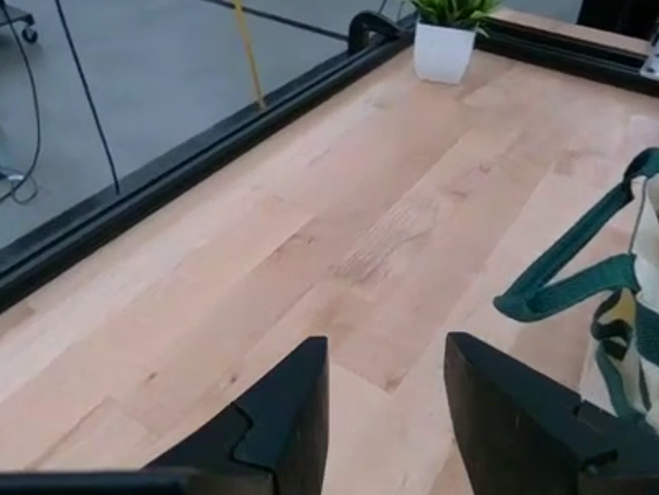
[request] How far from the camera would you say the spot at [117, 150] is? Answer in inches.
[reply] 86.2
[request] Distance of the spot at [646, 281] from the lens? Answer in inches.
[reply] 8.3
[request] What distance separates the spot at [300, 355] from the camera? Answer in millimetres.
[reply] 94
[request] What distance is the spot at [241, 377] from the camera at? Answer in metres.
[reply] 0.336
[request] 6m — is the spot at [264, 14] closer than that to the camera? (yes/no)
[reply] yes
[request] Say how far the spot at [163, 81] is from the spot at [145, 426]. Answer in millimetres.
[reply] 2613
